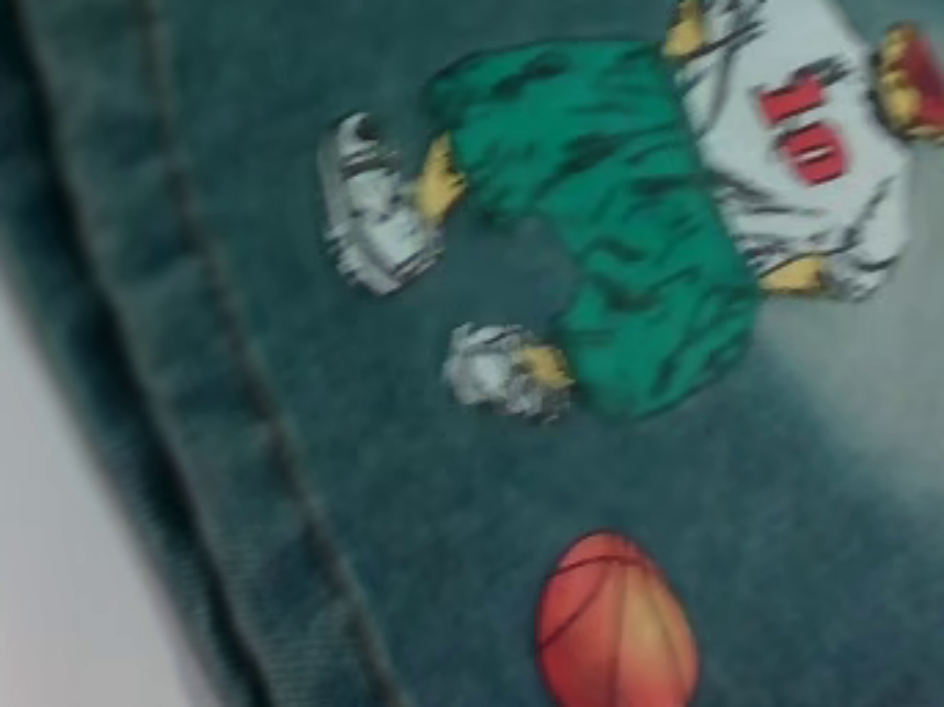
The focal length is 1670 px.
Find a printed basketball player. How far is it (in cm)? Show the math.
Location: (708, 171)
Edges: (583, 41), (737, 358)
Size in the image = √((737 − 583)² + (358 − 41)²) = 352 px
True size ≈ 5.5 cm
Depth = focal length × true size / size in the image = 1670 × 5.5 / 352 = 26.1 cm
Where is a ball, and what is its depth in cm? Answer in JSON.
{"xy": [617, 653], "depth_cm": 22.3}
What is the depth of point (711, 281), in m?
0.26
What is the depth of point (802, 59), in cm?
30.1
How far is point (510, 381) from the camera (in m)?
0.23
